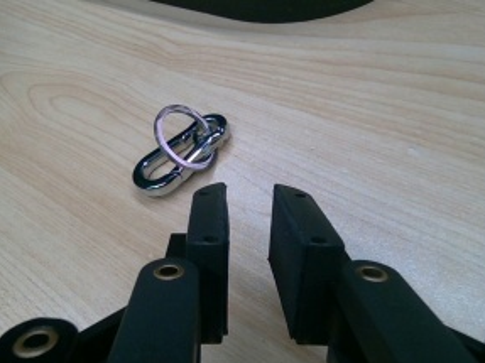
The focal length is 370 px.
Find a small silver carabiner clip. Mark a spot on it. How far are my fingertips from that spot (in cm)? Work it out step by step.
Where the fingertips would meet: at (248, 223), depth ≈ 11.2 cm
Small silver carabiner clip: at (205, 135), depth ≈ 15.7 cm
Ahead = object depth − fingertip depth = 15.7 − 11.2 = 4.5 cm
Right of the fingertips ≈ -1.5 cm
Down from the fingertips ≈ -3.5 cm
Total distance = √(ahead² + right² + down²) = √(4.5² + (-1.5)² + (-3.5)²) = 5.9 cm
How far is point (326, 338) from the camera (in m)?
0.079
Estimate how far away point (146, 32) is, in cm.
21.6
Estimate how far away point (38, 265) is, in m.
0.148
